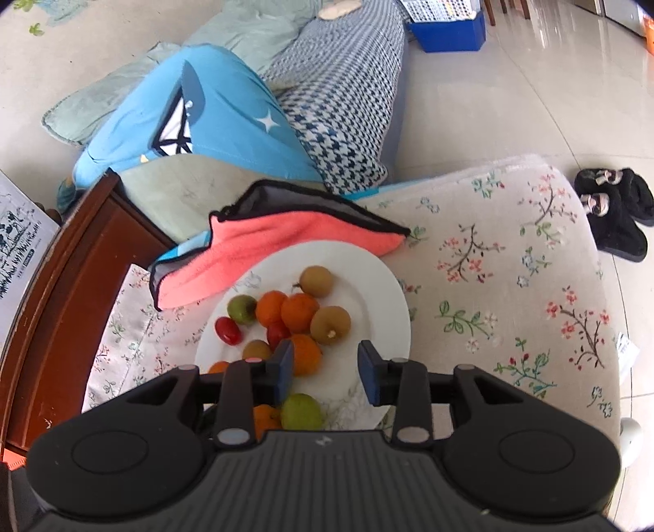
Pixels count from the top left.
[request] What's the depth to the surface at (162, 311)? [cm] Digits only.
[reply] 38.8
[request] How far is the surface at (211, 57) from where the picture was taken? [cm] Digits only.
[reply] 23.8
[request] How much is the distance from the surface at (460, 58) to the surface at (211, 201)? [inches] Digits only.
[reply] 55.8
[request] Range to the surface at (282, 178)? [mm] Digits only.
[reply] 345
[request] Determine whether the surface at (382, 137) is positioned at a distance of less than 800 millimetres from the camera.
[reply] Yes.
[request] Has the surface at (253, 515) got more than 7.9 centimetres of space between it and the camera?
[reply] No.
